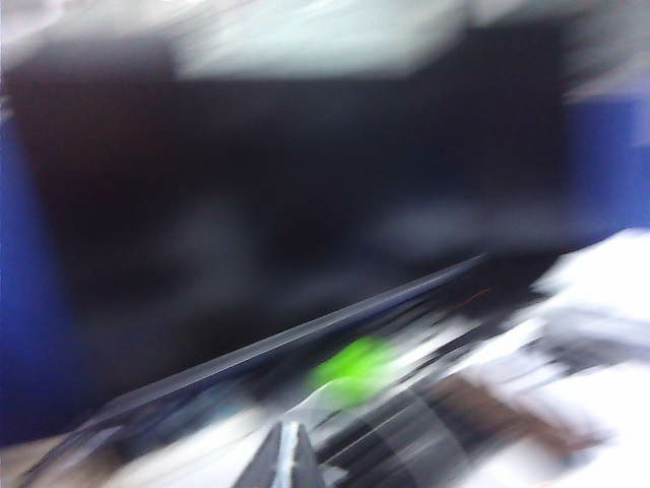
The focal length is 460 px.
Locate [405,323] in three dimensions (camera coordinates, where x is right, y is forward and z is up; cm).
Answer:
(13.6, 86.9, -14.8)

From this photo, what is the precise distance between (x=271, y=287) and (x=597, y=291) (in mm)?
645

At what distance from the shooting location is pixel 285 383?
2.309 ft

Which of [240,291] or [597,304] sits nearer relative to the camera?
[240,291]

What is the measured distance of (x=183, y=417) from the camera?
0.610 meters

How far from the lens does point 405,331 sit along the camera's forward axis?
845 mm

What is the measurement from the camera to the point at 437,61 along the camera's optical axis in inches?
25.43

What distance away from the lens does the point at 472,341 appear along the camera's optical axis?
792mm

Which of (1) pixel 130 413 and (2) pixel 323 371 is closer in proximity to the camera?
(1) pixel 130 413

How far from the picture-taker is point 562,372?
2.274 feet

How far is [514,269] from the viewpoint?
860mm

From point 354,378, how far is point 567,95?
63.5cm

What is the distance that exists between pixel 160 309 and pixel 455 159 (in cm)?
47.5

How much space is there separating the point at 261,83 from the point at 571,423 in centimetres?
53.8

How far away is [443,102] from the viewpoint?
0.670 m

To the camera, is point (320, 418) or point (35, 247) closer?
point (35, 247)

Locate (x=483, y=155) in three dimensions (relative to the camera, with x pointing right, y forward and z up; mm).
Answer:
(242, 745, 146)

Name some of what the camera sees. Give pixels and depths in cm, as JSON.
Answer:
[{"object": "monitor", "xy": [285, 183], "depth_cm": 55.0}]
